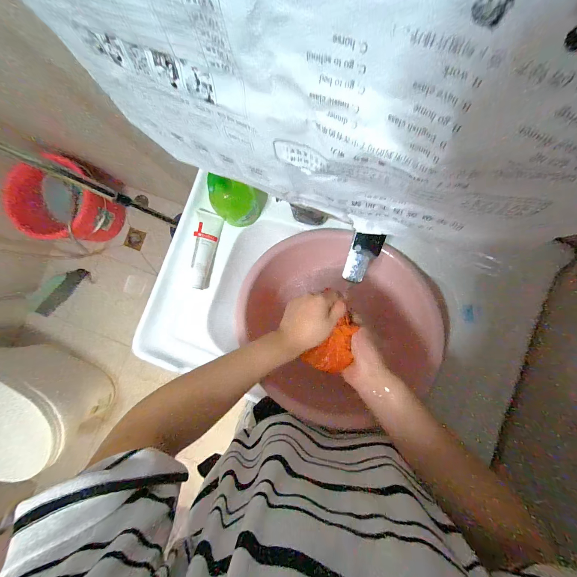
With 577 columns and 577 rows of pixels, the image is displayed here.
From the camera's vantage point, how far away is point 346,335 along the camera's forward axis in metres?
0.386

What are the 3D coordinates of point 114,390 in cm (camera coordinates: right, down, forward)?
(-95.0, 55.5, 144.5)

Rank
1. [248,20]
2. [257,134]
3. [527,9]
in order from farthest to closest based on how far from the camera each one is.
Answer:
[257,134]
[248,20]
[527,9]

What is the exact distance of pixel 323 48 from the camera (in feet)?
0.379

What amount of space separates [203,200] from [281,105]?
0.467 m

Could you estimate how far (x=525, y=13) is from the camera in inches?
3.07

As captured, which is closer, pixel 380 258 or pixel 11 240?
pixel 380 258

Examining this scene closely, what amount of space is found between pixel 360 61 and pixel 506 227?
19.58 inches

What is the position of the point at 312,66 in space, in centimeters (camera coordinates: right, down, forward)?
(1.1, -10.4, 12.4)

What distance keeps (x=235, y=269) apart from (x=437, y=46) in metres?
0.523

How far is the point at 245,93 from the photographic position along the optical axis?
154 millimetres

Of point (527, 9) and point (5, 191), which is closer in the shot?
point (527, 9)

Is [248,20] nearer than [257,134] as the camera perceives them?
Yes

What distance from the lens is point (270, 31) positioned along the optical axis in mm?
119

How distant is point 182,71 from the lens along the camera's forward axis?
17.0 cm

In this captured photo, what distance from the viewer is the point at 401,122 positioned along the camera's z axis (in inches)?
4.82

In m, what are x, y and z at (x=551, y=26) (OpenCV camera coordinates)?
(0.076, -0.076, 0.077)

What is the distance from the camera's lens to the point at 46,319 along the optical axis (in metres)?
1.504

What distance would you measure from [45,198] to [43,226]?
140 millimetres

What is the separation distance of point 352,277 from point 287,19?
0.365 metres

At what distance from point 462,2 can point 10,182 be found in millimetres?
1583

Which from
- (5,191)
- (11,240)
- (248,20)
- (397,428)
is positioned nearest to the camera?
(248,20)

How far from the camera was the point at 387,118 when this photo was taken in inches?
4.92
